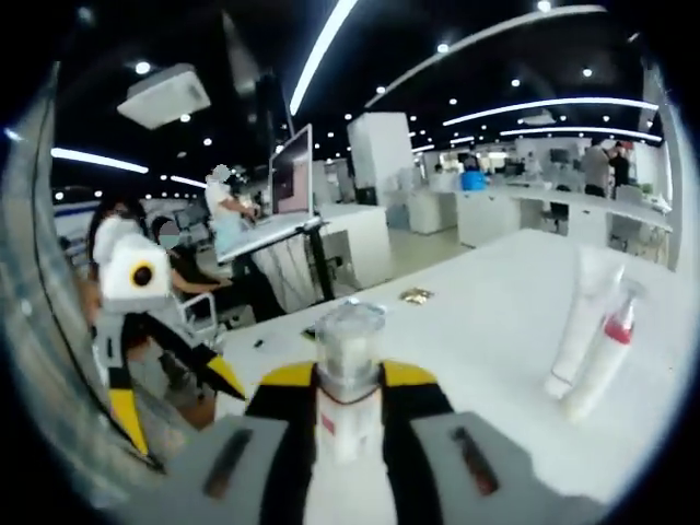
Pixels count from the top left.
camera depth of the spot at pixel (400,261) - 9 feet.
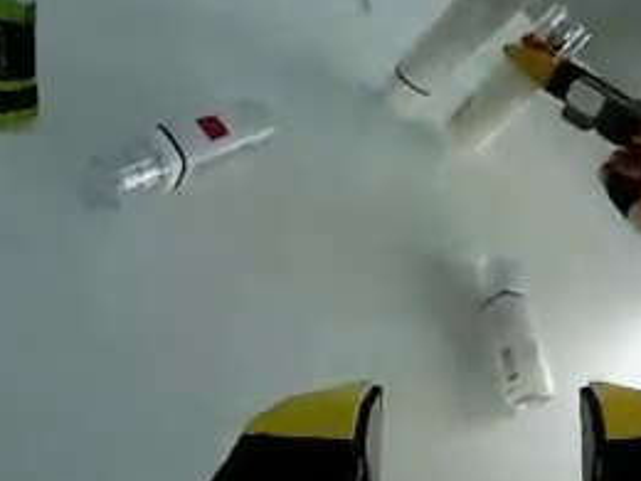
camera depth of the red label at (215,129) - 1 foot.
